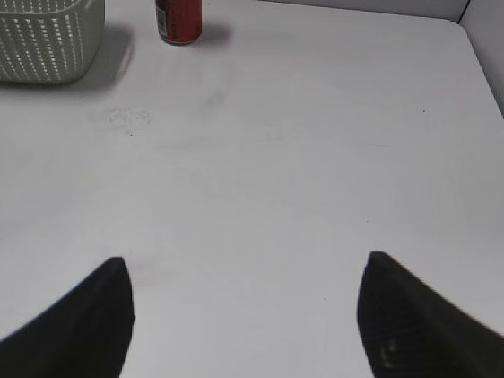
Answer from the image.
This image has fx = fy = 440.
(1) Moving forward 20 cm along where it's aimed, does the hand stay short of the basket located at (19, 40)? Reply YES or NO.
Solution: YES
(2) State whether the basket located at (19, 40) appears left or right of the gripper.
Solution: left
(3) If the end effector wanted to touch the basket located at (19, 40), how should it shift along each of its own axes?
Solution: left 21.1 cm, up 3.6 cm, forward 35.2 cm
